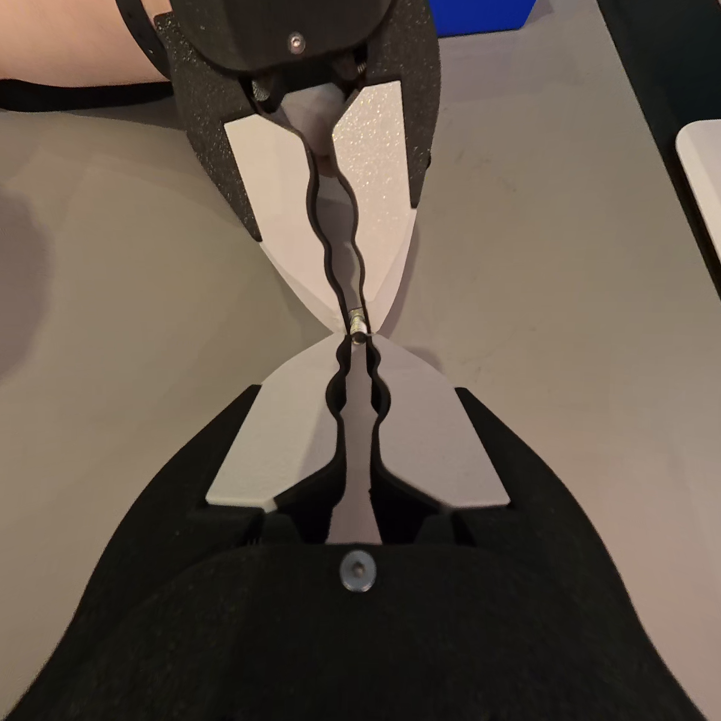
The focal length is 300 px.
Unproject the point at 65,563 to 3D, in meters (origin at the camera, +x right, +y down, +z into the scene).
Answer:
(-0.176, 0.121, 0.180)

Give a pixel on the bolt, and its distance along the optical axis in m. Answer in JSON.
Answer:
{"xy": [357, 326], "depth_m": 0.137}

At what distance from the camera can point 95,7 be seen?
178mm

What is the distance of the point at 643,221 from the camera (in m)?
0.24

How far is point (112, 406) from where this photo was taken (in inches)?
7.96

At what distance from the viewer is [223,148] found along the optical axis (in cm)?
11.2

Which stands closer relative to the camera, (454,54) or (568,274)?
(568,274)

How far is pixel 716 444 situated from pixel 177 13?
1.150ft

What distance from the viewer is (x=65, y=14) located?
0.18 metres

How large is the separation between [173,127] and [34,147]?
11.3 cm

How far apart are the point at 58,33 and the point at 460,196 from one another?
28.7 cm

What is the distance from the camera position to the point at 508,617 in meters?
0.04

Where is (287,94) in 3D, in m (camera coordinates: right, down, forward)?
(-0.029, -0.107, 0.121)

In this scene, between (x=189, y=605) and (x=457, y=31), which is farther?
(x=457, y=31)

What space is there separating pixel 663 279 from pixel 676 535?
6.92 inches

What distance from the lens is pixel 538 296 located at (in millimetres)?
223

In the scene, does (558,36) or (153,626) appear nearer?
(153,626)

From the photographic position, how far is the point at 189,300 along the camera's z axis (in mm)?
220
